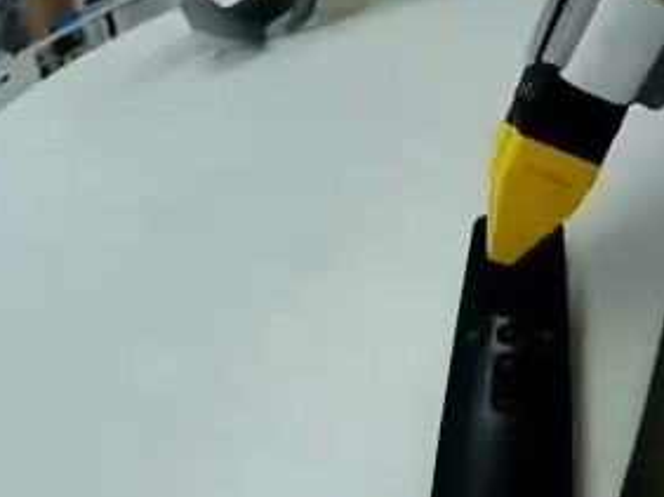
[INFO] the surface at <93, 208> depth (from camera) (metres): 0.328
[INFO] the surface at <457, 48> or the surface at <472, 444> in front: surface at <472, 444>
[INFO] the surface at <264, 29> depth from viewpoint (metres): 0.559
[INFO] less depth (the surface at <255, 281> vs the surface at <533, 147>): surface at <533, 147>
[INFO] sensor-to-surface at <109, 302> distance (metres): 0.240
